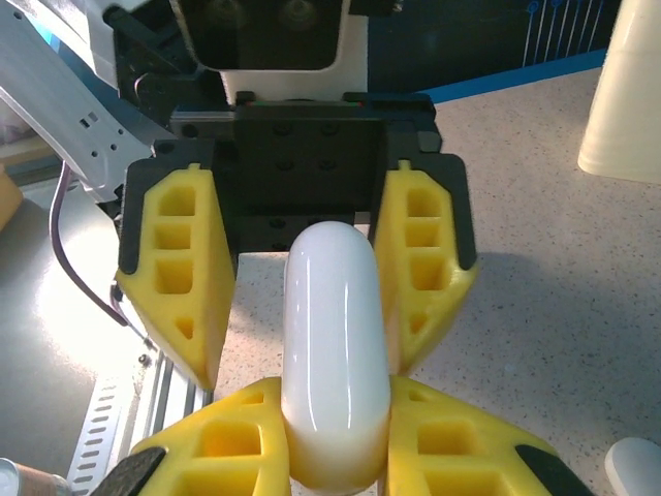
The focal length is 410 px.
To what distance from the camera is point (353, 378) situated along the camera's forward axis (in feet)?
0.240

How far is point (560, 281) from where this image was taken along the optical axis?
0.408m

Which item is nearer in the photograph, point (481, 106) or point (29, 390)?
point (29, 390)

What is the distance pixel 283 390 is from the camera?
0.250 ft

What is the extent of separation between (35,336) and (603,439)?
613 mm

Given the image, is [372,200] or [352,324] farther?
[372,200]

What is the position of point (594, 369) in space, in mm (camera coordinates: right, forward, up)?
(227, 347, -102)

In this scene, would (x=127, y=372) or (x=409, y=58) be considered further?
(x=409, y=58)

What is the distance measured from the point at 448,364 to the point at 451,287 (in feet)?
0.945

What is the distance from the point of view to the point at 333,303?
83 millimetres

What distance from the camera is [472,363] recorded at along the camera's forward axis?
371 millimetres

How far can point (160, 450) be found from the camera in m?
0.063

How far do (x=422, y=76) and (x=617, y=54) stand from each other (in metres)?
0.344

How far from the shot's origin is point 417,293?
113mm

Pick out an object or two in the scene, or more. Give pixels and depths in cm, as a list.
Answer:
- white charging case (334, 310): 8.2 cm

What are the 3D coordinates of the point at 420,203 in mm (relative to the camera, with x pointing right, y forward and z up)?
(28, 129, 16)

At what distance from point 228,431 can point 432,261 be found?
2.85 inches

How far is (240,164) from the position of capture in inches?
5.83
